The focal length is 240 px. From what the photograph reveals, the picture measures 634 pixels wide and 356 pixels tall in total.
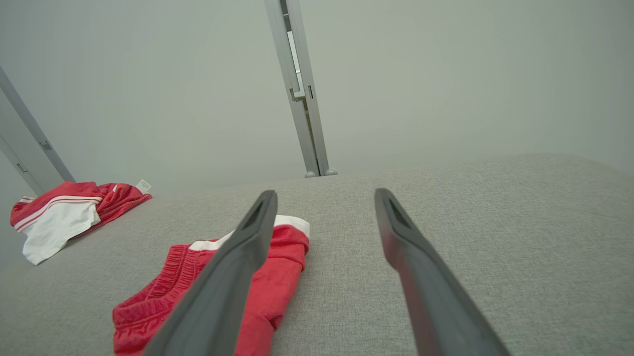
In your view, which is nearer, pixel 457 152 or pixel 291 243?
pixel 291 243

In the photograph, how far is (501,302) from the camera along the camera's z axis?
7.88 inches

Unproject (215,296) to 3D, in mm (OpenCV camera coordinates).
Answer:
(-26, 30, 62)

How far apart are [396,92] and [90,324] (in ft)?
2.378

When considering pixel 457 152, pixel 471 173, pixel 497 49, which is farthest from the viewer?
pixel 457 152

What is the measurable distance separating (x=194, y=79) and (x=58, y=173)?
2.519 feet

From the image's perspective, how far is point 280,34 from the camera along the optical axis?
622mm

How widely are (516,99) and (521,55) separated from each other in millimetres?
105

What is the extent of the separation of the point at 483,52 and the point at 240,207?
66.1 cm

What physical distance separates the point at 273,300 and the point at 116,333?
135 mm

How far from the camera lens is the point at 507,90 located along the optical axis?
0.609 m

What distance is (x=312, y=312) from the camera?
223 millimetres

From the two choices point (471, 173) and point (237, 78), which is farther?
point (237, 78)

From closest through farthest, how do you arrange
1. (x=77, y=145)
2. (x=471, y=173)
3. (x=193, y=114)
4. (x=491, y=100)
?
(x=471, y=173), (x=491, y=100), (x=193, y=114), (x=77, y=145)

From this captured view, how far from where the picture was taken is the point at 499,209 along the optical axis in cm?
29.8

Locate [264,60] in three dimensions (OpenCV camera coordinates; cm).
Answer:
(-14.3, -32.0, 65.7)

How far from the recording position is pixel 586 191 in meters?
0.302

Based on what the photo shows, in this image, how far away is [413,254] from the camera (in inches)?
3.05

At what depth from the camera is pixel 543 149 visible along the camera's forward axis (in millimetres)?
663

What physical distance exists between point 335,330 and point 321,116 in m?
0.591

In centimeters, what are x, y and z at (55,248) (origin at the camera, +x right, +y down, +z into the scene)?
(-46.5, 12.6, 41.0)

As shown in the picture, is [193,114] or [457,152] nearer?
[457,152]

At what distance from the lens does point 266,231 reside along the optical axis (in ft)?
0.296
